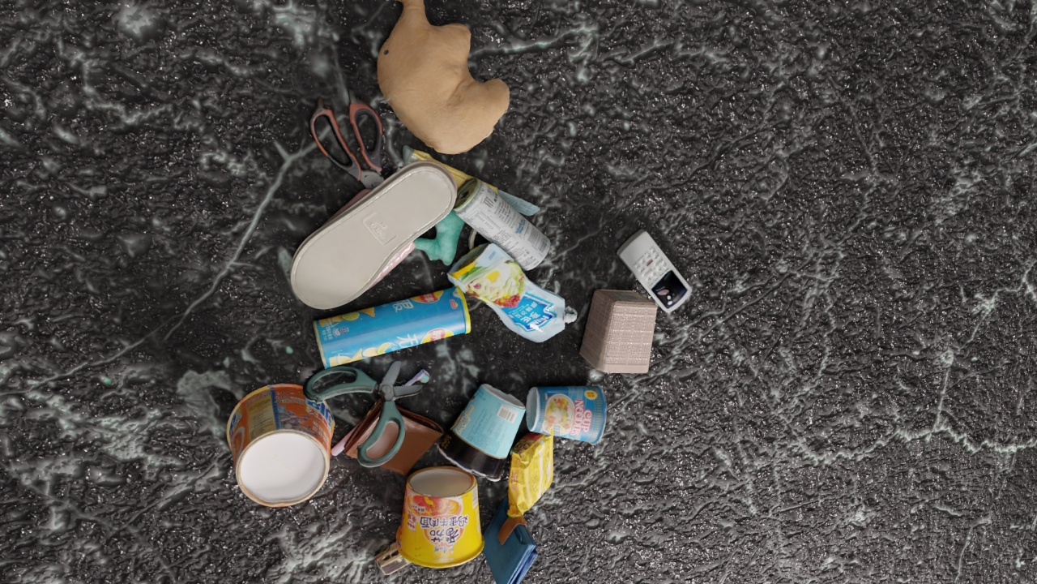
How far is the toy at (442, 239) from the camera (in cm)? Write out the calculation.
Opposite edges: (416, 249), (457, 215)
Physical size ~ 7.5 cm
Apparent size = sqrt((457 - 416)**2 + (249 - 215)**2) = 53 px
Focal length ~ 740 px
Distance = focal length * physical size / apparent size = 740 * 7.5 / 53 = 104.7 cm
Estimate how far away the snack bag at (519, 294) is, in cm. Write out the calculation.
Opposite edges: (463, 255), (559, 332)
Physical size ~ 18.1 cm
Apparent size = sqrt((559 - 463)**2 + (332 - 255)**2) = 123 px
Distance = focal length * physical size / apparent size = 740 * 18.1 / 123 = 108.9 cm
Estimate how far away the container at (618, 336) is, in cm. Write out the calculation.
Opposite edges: (617, 289), (617, 373)
Physical size ~ 13.1 cm
Apparent size = 373 - 289 = 84 px
Distance = focal length * physical size / apparent size = 740 * 13.1 / 84 = 115.4 cm
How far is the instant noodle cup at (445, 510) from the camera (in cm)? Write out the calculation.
Opposite edges: (439, 466), (439, 568)
Physical size ~ 15.9 cm
Apparent size = 568 - 466 = 102 px
Distance = focal length * physical size / apparent size = 740 * 15.9 / 102 = 115.4 cm
